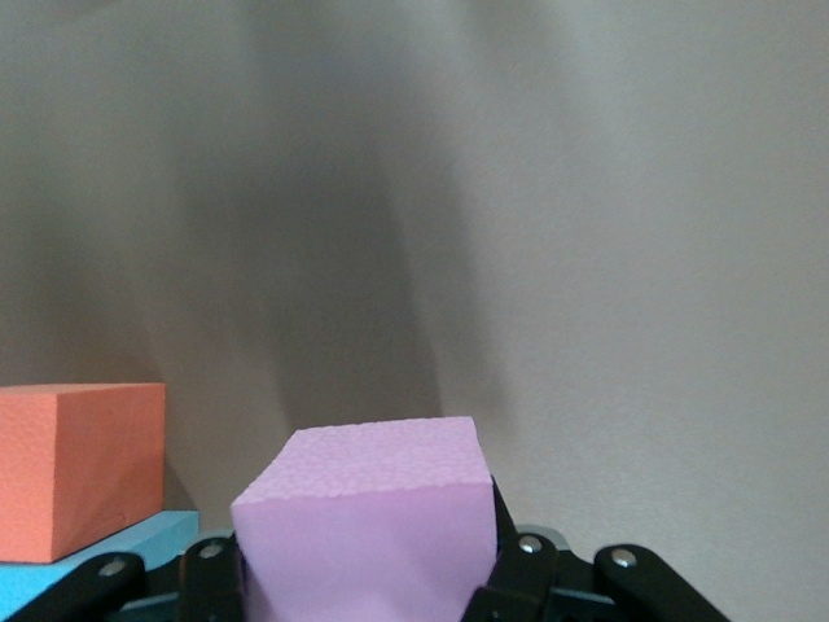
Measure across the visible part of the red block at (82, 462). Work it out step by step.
Actual size ≈ 5.9 cm
Edge pixels: (82, 385), (82, 547)
Size in pixels = 547 - 385 = 162 px
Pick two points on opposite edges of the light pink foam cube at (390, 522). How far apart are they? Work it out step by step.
Actual size ≈ 5.7 cm
Edge pixels: (237, 533), (493, 516)
Size in pixels = sqrt((493 - 237)^2 + (533 - 516)^2) = 257 px
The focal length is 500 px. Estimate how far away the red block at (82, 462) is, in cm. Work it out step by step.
Distance = focal length * actual size / size in pixels = 500 * 5.9 / 162 = 18.2 cm
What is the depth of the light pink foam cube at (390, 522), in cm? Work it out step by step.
Distance = focal length * actual size / size in pixels = 500 * 5.7 / 257 = 11.1 cm
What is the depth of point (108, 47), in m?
0.261
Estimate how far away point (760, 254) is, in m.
0.212
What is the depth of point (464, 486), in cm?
11.1
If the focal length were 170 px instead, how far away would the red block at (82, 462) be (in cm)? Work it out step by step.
Distance = focal length * actual size / size in pixels = 170 * 5.9 / 162 = 6.2 cm
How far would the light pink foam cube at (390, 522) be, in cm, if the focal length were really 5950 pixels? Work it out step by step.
Distance = focal length * actual size / size in pixels = 5950 * 5.7 / 257 = 132.0 cm
